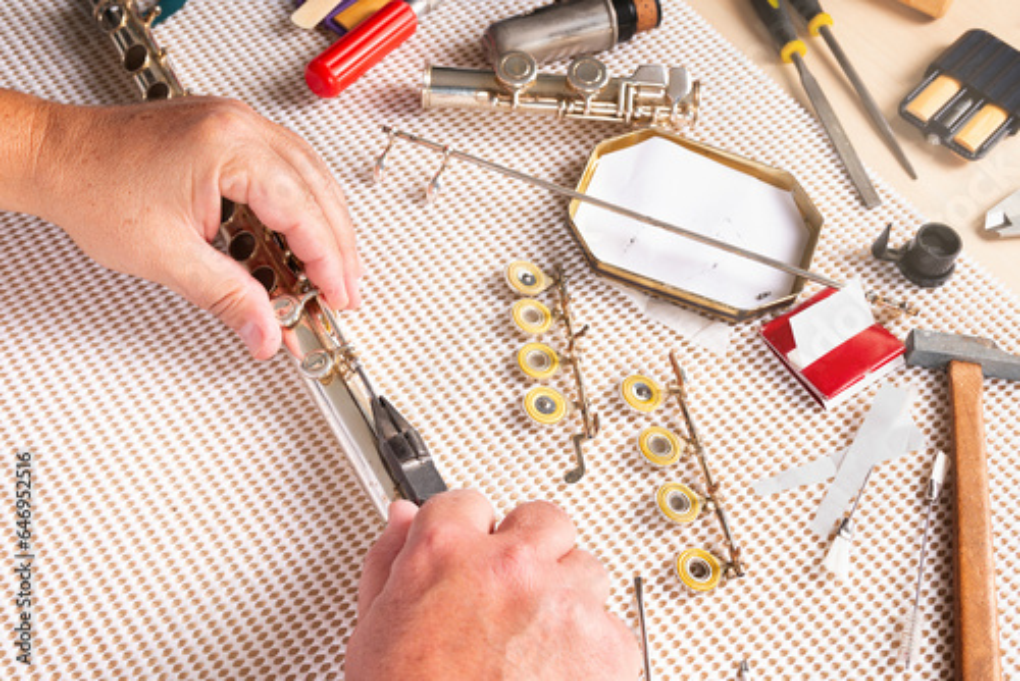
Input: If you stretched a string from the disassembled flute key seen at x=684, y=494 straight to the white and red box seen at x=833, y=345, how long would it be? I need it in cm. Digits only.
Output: 10.1
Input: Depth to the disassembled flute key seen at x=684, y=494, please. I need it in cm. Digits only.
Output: 62.2
